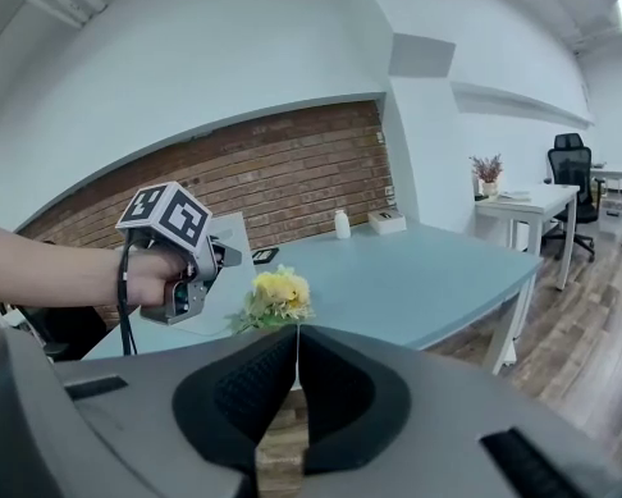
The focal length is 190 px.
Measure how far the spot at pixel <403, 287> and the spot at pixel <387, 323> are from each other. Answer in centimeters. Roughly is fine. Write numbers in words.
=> twelve centimetres
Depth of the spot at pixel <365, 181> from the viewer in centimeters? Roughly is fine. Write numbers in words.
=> ninety-seven centimetres
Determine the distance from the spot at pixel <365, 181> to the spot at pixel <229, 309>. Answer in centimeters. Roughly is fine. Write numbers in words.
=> eighty-nine centimetres
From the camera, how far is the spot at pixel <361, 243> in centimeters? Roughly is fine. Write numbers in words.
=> seventy-four centimetres
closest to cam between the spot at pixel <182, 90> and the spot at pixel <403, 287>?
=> the spot at pixel <403, 287>
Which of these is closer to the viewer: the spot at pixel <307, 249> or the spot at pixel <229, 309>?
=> the spot at pixel <229, 309>
